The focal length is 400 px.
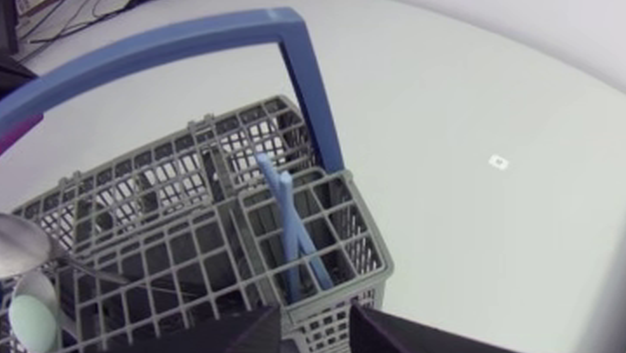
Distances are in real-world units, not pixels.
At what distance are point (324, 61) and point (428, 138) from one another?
7.67 inches

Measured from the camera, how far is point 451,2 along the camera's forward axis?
0.57 meters

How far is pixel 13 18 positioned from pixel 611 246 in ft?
3.46

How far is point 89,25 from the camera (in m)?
0.80

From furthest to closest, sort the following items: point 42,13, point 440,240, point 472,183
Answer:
point 42,13 → point 472,183 → point 440,240

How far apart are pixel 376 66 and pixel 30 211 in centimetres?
41.5

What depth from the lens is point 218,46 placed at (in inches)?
5.40

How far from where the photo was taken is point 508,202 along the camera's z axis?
1.063 ft

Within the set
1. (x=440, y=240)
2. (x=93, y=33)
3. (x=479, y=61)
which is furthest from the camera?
(x=93, y=33)

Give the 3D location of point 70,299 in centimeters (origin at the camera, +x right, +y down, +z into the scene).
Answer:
(-12.1, 5.9, 16.3)

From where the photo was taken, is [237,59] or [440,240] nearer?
[440,240]

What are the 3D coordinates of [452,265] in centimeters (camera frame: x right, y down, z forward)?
(11.0, 6.8, 29.1)

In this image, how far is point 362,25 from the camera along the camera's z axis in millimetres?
573

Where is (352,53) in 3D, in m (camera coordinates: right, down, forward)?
(0.052, -0.168, 0.518)

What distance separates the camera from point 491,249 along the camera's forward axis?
0.968 ft

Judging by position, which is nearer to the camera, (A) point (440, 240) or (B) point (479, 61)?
(A) point (440, 240)

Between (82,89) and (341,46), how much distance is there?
45.5cm

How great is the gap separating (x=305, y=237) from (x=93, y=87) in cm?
10.5

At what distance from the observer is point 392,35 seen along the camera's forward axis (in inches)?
21.39

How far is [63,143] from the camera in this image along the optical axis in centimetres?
47.6

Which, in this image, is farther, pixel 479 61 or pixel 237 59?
pixel 237 59

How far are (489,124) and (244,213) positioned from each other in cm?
31.7

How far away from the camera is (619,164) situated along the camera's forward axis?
33.8 cm
